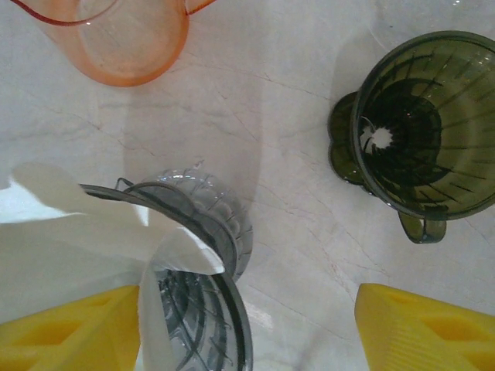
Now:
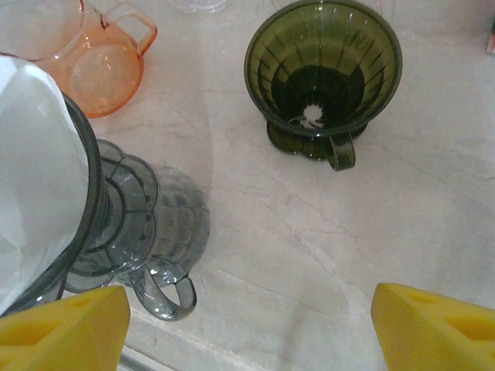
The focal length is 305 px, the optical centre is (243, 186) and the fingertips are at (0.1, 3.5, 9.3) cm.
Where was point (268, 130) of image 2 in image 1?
[332, 150]
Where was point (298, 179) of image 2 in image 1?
[348, 209]
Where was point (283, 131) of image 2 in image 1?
[354, 161]
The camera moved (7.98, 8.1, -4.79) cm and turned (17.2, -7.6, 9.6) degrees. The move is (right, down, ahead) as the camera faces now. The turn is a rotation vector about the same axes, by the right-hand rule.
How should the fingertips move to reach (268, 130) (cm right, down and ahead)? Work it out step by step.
Match in image 1: (332, 150)
Lens distortion: small
Without the rotation = (332, 150) rotated by (-17.2, 7.6, -9.6) degrees = (378, 224)
Shift in x = 378 − 268 = 110 px
Pixels from centre = 378 − 243 = 135 px
Depth = (focal length × move right − pixels from centre × move ahead) ÷ shift = (305 × 7.98 − 135 × (-4.79)) ÷ 110 = (2433.9 − (-646.65)) ÷ 110 = 3080.55 ÷ 110 = 28.0 cm
Right of the camera = (x − centre x) × depth ÷ focal length = (268 − 243) × 28.0 ÷ 305 = 2.3 cm
Down from the camera = (y − centre y) × depth ÷ focal length = (130 − 186) × 28.0 ÷ 305 = -5.1 cm
From the fingertips = (right, down, depth) − fingertips = (2.3, -5.1, 28.0) − (0.1, 3.5, 9.3) = (2.2, -8.6, 18.7) cm
Between the fingers? no
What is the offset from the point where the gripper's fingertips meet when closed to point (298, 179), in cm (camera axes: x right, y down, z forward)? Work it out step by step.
Match in image 1: (348, 209)
Lens distortion: small
Without the rotation = (348, 209) rotated by (-17.2, 7.6, -9.6) degrees = (415, 286)
Shift in x = 415 − 298 = 117 px
Pixels from centre = 415 − 243 = 172 px
Depth = (focal length × move right − pixels from centre × move ahead) ÷ shift = (305 × 7.98 − 172 × (-4.79)) ÷ 117 = (2433.9 − (-823.88)) ÷ 117 = 3257.78 ÷ 117 = 27.8 cm
Right of the camera = (x − centre x) × depth ÷ focal length = (298 − 243) × 27.8 ÷ 305 = 5.0 cm
Down from the camera = (y − centre y) × depth ÷ focal length = (179 − 186) × 27.8 ÷ 305 = -0.6 cm
From the fingertips = (right, down, depth) − fingertips = (5.0, -0.6, 27.8) − (0.1, 3.5, 9.3) = (4.9, -4.1, 18.5) cm
Between the fingers? no
